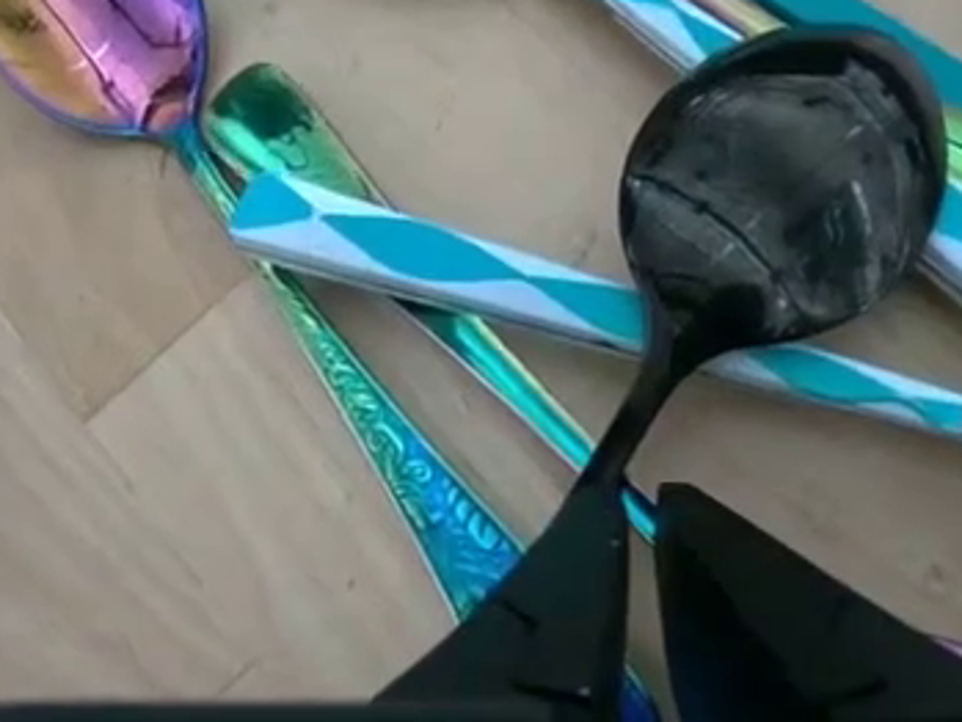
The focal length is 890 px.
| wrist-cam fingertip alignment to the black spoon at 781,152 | 15 millimeters right / 43 millimeters up |
